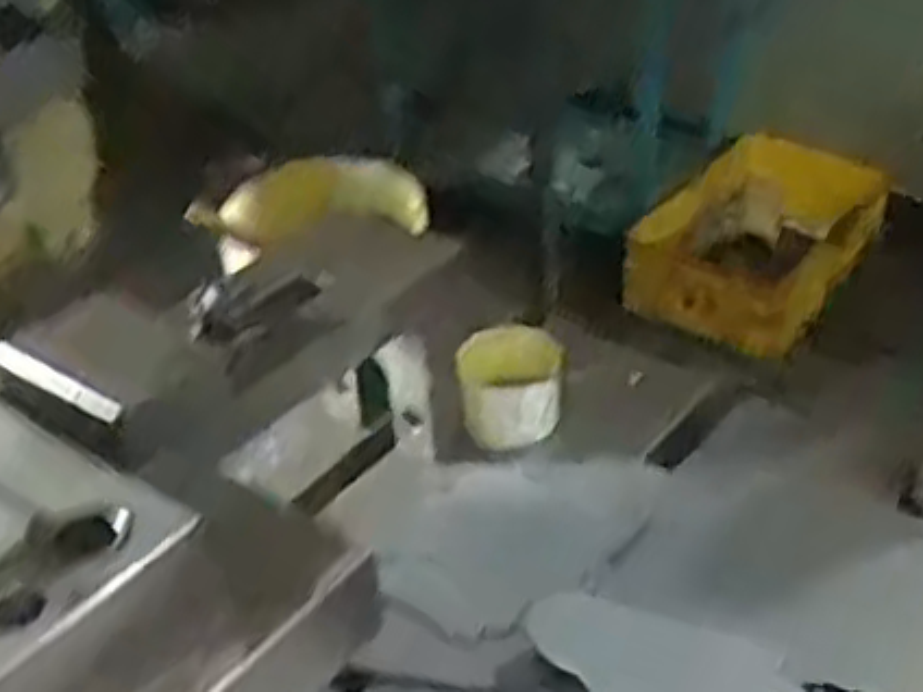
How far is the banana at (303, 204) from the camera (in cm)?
84.6
